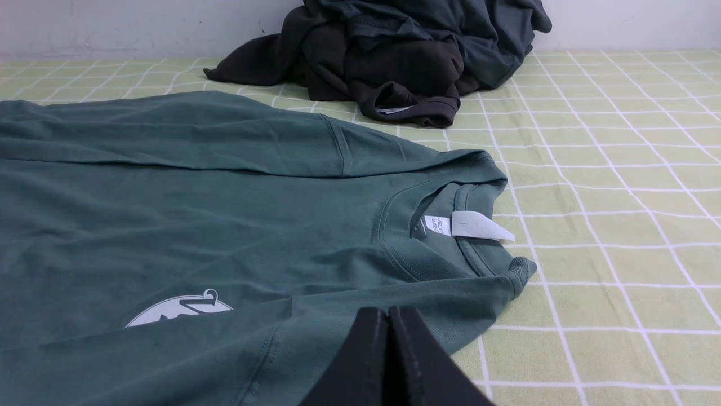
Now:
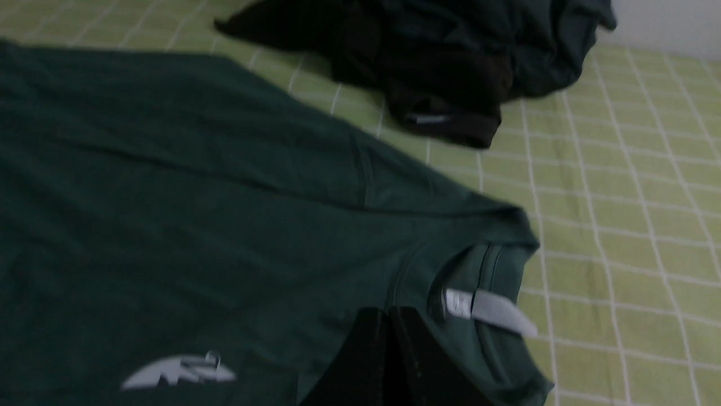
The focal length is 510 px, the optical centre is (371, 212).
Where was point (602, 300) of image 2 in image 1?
[574, 212]
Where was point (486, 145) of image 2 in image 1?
[450, 122]
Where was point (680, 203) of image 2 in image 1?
[633, 141]
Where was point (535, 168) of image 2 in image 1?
[497, 134]
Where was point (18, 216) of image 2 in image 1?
[31, 214]
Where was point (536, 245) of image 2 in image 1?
[504, 179]
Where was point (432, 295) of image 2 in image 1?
[413, 226]
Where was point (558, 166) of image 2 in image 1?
[517, 130]
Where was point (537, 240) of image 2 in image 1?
[504, 176]
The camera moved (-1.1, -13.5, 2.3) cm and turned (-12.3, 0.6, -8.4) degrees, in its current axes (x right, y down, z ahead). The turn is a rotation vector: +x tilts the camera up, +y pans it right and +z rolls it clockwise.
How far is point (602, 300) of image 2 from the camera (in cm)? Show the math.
Same point in image 1: (574, 212)
Lens distortion: small
Without the rotation = (574, 212) rotated by (12.3, -0.6, 8.4) degrees = (577, 132)
Shift in y = 132 − 300 = -168 px
Pixels from centre = 132 − 212 = -80 px
Depth = (focal length × move down − pixels from centre × move ahead) / shift = (510 × (-13.5) − (-80) × 2.3) / (-168) = (-6885 − (-184)) / (-168) = -6701 / (-168) = 39.9 cm
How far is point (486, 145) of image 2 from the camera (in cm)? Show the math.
Same point in image 1: (450, 122)
Lens distortion: small
Without the rotation = (450, 122) rotated by (12.3, -0.6, 8.4) degrees = (471, 17)
Shift in y = 17 − 145 = -128 px
Pixels from centre = 17 − 212 = -195 px
Depth = (focal length × move down − pixels from centre × move ahead) / shift = (510 × (-13.5) − (-195) × 2.3) / (-128) = (-6885 − (-448.5)) / (-128) = -6436.5 / (-128) = 50.3 cm
